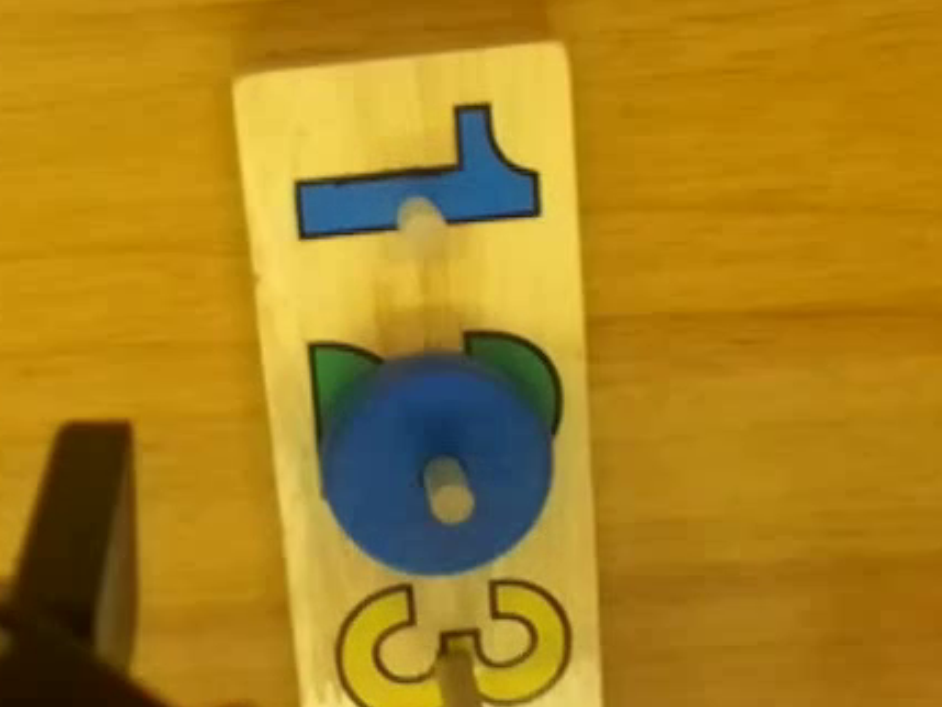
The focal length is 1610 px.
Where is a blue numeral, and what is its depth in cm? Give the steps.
Pixel: (488, 185)
Edges: (298, 181), (508, 160)
Span in pixels = √((508 - 298)² + (181 - 160)²) = 211 px
True span ≈ 3.3 cm
Depth = focal length × true span / span in pixels = 1610 × 3.3 / 211 = 25.2 cm
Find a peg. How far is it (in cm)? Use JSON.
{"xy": [446, 488], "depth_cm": 24.5}
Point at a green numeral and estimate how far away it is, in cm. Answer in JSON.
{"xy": [532, 376], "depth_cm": 26.0}
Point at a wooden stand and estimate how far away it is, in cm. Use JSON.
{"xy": [536, 275], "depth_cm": 25.5}
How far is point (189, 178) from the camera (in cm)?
25.7
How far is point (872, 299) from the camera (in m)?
0.27
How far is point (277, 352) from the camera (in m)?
0.26
